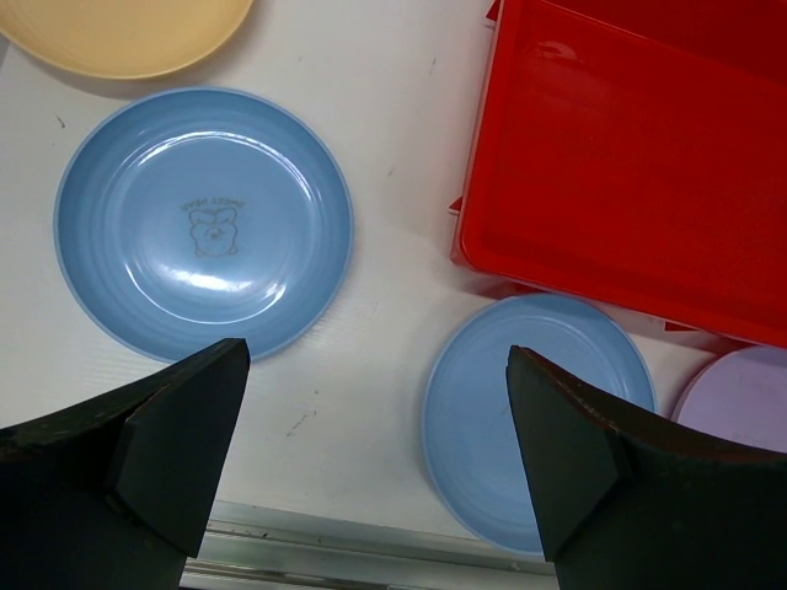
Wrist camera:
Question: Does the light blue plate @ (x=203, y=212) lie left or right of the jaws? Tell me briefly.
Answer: From what I can see, left.

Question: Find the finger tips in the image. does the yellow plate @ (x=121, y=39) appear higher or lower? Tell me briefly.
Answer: In the image, the yellow plate @ (x=121, y=39) appears higher than the finger tips.

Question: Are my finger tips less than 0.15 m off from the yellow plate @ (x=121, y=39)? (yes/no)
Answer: no

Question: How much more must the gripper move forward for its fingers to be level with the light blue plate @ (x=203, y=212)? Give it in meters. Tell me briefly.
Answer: 0.191 m more.

